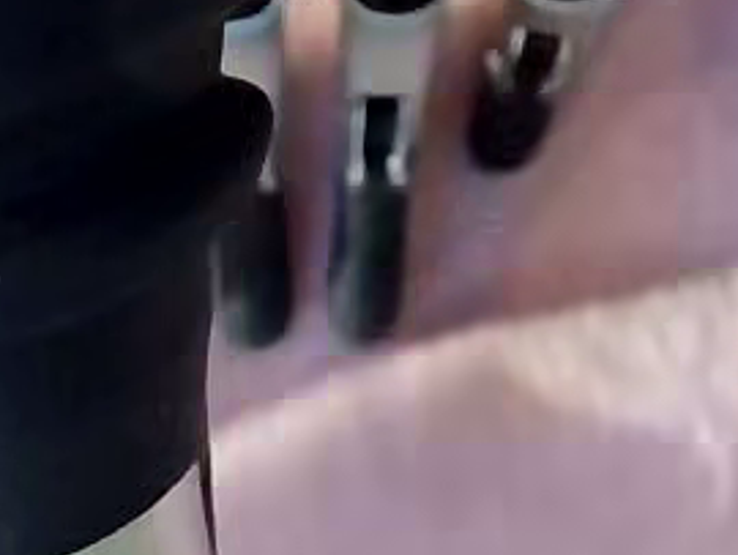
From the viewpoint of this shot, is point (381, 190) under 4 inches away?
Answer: No.
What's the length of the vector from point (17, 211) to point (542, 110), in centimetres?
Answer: 12.3
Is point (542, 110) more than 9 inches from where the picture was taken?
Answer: No.
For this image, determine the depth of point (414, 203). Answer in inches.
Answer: 7.1
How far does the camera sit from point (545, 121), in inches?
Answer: 6.7
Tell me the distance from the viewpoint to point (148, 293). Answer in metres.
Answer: 0.069
